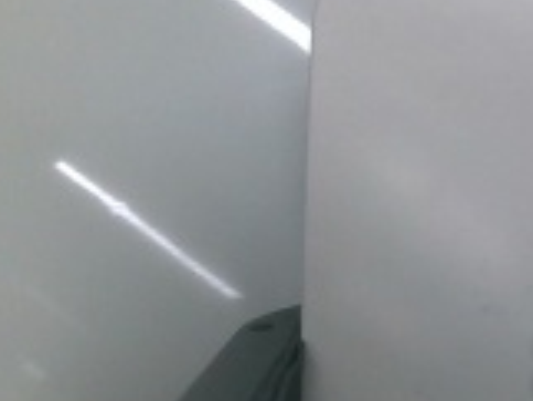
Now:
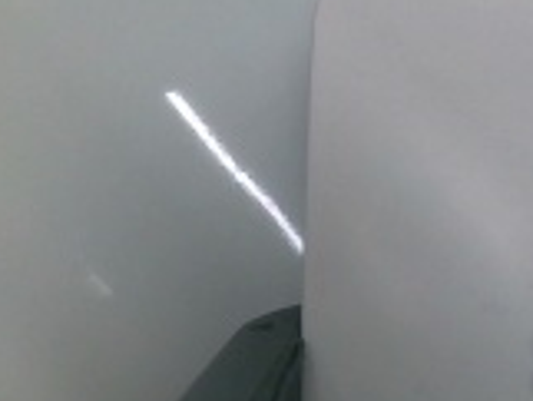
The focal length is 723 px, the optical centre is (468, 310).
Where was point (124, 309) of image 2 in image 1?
out of view
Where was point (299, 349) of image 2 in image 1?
on the gripper
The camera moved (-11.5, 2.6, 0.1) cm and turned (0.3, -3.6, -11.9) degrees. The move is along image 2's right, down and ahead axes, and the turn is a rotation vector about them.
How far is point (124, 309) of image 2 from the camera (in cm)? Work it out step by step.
In image 1: out of view, so can't triangulate
Depth by eye ≈ 11.9 cm
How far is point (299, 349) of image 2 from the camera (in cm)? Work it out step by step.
In image 1: it moves with the camera, so can't triangulate
Depth by eye ≈ 8.7 cm
